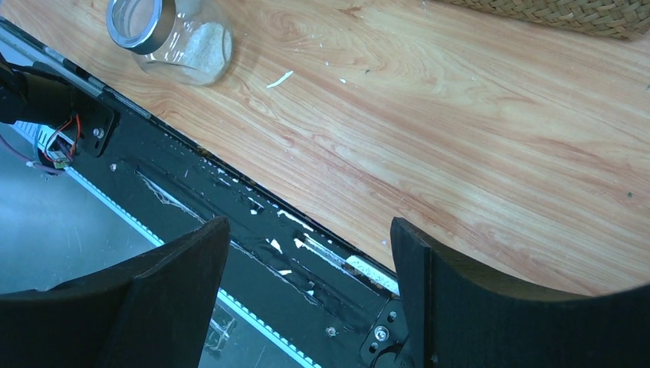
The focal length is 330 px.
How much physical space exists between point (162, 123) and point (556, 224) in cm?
43.8

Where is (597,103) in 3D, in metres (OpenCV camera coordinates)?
(0.216, -0.061, 0.256)

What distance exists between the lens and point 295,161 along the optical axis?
13.66 inches

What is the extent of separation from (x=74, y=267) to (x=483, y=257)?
525 millimetres

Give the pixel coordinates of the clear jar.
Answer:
(173, 37)

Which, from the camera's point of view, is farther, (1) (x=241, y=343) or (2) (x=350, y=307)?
(1) (x=241, y=343)

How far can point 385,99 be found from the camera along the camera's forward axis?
0.32 m

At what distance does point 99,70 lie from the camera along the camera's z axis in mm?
460

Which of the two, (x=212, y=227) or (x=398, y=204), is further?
(x=398, y=204)

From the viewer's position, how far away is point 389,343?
302 millimetres

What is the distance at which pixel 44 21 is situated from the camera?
50.7 centimetres

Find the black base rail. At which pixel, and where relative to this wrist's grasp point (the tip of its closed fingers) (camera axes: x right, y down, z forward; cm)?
[254,252], offset (-6.8, 5.8, 21.1)

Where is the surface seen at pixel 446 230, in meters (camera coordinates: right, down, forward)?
(0.111, 0.043, 0.292)

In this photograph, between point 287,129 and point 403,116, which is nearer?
point 403,116

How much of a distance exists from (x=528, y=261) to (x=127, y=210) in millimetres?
453

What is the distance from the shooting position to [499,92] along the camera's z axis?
11.03 inches

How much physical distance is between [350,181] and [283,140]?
0.09m

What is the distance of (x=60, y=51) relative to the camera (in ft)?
1.61

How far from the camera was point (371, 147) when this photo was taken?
12.55 inches
